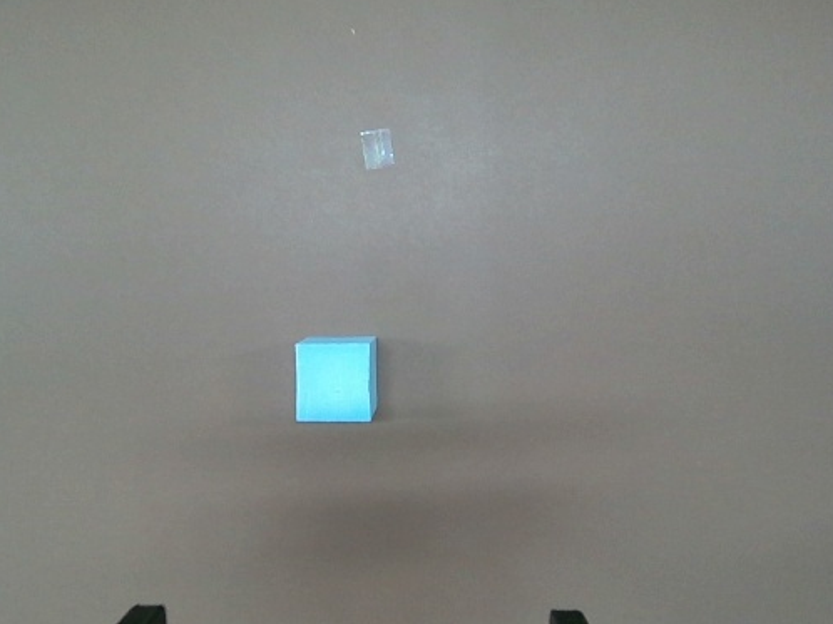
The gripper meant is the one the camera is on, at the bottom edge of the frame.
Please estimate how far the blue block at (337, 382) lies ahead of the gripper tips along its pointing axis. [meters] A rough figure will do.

0.34 meters.

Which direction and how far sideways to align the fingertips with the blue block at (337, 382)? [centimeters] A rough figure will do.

Left by 4 centimeters.

